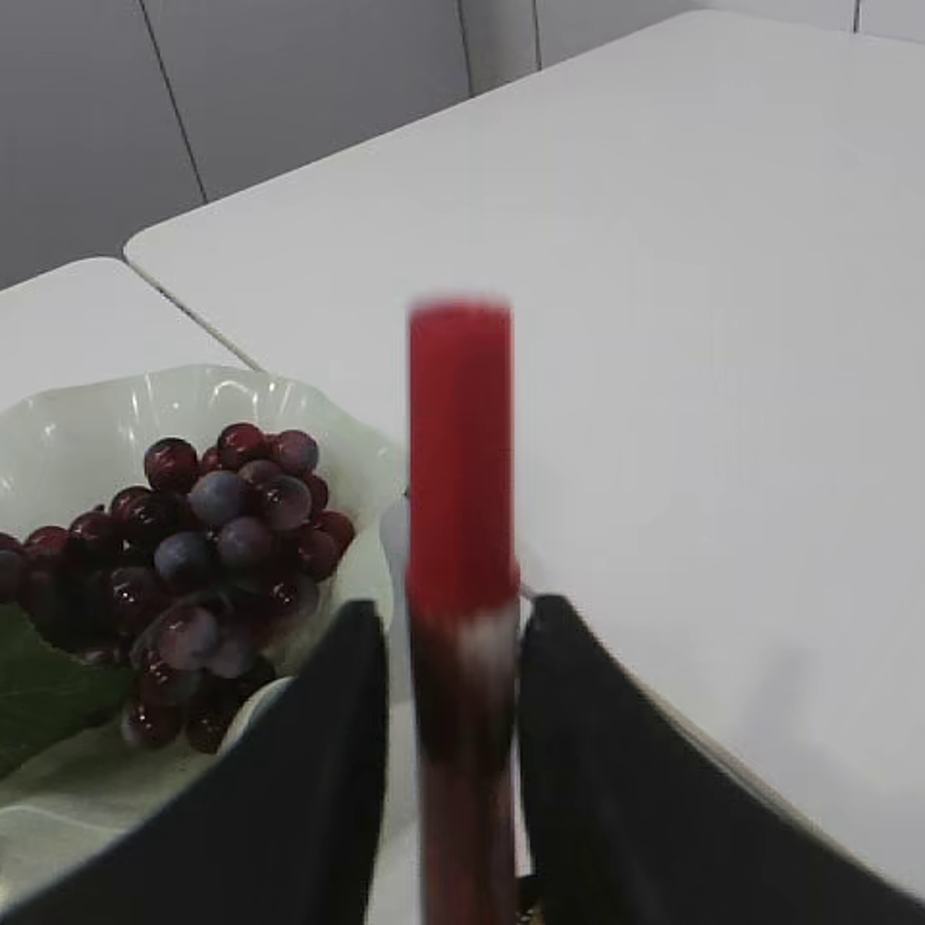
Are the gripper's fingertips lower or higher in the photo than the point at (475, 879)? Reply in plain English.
In the photo, the gripper's fingertips appear higher than the point at (475, 879).
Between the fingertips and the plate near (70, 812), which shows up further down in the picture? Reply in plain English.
The plate near (70, 812) is further down in the picture.
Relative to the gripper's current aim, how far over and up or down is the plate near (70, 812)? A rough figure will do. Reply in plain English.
The planar move that aligns the end effector with the plate near (70, 812) is 10 cm to the left and 12 cm down.
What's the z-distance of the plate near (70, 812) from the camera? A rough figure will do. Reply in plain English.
The plate near (70, 812) sits 25 cm from the camera.
